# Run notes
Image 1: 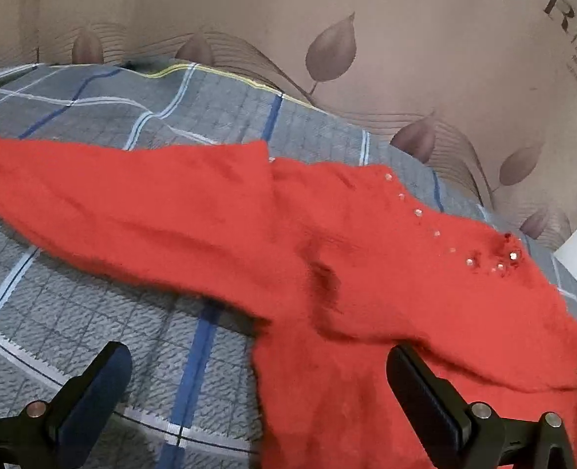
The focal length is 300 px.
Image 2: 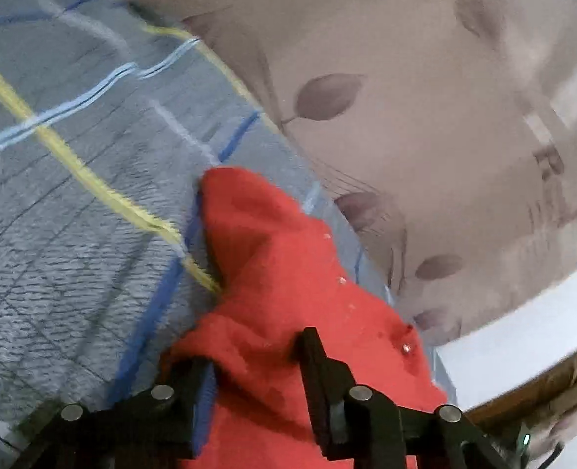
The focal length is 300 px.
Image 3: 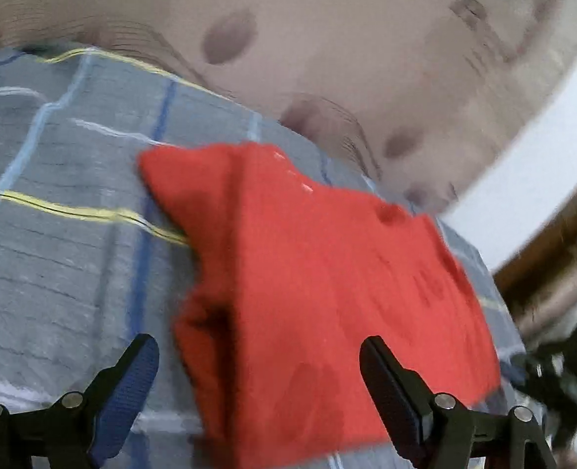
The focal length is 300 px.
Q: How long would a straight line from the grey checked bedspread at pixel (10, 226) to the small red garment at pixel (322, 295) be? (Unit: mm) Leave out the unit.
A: 192
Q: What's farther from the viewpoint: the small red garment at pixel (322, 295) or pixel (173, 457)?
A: small red garment at pixel (322, 295)
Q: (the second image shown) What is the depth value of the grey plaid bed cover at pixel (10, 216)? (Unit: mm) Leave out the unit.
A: 75
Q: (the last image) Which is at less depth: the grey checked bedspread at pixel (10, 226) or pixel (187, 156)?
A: grey checked bedspread at pixel (10, 226)
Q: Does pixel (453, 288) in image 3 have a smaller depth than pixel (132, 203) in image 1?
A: No.
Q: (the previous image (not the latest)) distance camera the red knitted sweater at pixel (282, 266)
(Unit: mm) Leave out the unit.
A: 140
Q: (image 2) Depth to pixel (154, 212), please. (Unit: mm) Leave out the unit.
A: 136
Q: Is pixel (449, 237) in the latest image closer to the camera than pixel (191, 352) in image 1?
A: No.
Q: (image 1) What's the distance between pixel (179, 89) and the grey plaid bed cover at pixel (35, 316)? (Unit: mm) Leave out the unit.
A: 265
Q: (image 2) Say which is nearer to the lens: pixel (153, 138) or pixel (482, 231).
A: pixel (153, 138)
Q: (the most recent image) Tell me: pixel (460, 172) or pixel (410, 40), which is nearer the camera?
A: pixel (410, 40)
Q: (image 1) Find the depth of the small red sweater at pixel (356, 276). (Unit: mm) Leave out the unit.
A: 173
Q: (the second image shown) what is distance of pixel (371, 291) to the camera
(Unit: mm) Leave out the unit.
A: 375
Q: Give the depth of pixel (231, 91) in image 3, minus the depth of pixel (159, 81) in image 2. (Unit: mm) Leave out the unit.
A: 138
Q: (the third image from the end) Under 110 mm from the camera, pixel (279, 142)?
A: No.
